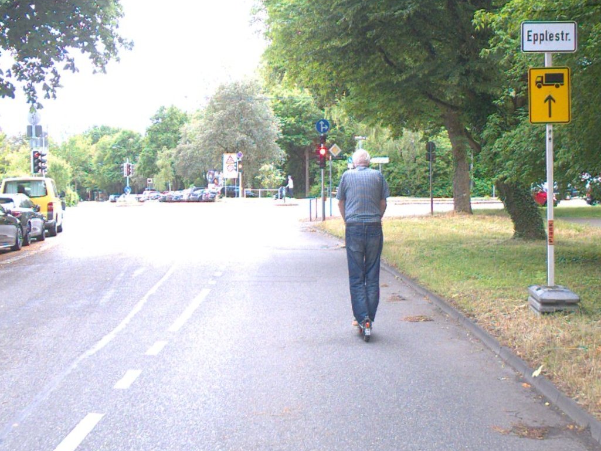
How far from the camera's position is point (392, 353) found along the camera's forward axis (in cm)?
883

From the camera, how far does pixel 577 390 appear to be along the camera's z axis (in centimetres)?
679

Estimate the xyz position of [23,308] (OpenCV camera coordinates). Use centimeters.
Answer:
(-352, 101, 1215)

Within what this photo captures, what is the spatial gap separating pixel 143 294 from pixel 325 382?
6810 mm

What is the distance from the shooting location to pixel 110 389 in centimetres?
733

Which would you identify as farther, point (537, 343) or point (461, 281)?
point (461, 281)

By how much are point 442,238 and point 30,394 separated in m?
15.8

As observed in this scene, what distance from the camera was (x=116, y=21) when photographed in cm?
2381

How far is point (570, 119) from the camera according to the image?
33.4 feet

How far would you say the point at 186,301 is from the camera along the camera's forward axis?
1300 cm

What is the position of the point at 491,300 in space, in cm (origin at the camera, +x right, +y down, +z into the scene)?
(233, 87, 1155)

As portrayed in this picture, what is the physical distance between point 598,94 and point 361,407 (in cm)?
708

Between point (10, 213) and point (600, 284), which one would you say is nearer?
point (600, 284)

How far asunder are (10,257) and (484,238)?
11009mm

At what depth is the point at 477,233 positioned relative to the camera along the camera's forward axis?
76.6 ft

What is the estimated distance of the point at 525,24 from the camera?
33.5 feet

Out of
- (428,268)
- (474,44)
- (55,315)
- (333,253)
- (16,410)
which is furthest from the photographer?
(333,253)

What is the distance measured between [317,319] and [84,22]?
13.2 metres

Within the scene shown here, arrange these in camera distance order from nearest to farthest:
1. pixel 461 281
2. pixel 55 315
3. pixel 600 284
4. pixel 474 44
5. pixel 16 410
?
pixel 16 410
pixel 55 315
pixel 600 284
pixel 461 281
pixel 474 44

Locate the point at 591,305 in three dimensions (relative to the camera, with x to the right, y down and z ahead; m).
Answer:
(3.24, 0.85, 10.50)

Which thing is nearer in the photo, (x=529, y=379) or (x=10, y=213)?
(x=529, y=379)

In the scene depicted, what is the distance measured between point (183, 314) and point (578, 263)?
7188 millimetres

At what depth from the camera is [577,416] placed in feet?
21.0
